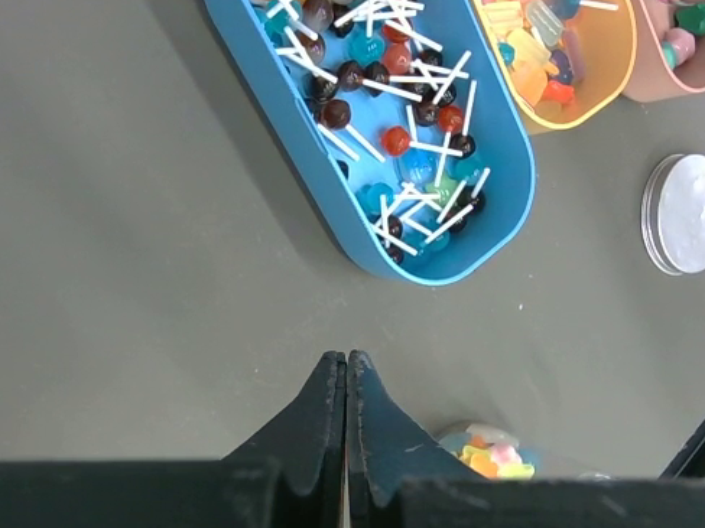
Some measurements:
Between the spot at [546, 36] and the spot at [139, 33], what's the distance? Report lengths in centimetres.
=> 22.1 cm
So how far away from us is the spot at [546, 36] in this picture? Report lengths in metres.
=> 0.328 m
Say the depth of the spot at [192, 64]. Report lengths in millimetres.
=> 247 mm
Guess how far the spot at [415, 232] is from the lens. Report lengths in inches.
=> 11.5 in
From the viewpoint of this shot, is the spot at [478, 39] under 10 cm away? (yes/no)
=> No
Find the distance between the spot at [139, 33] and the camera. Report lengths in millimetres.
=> 237 mm
